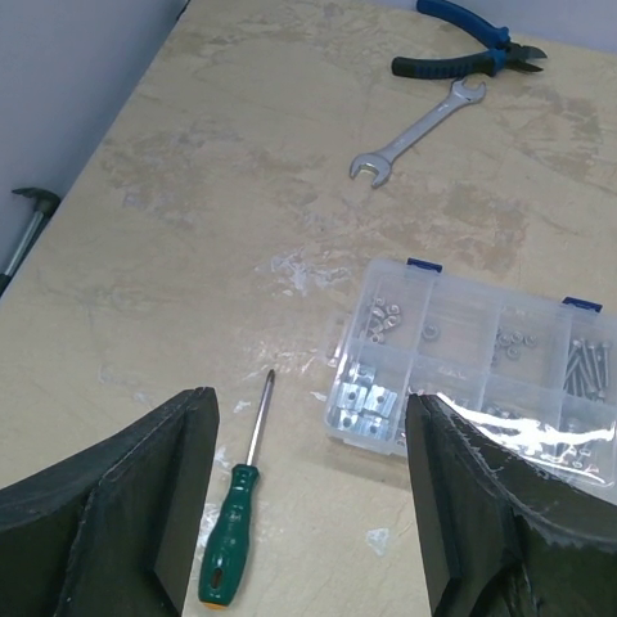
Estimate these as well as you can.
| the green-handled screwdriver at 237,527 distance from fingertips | 24 cm. |
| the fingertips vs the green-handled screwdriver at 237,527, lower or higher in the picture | Higher. |
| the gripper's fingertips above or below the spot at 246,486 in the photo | Above. |
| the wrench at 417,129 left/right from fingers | Right by 8 cm. |
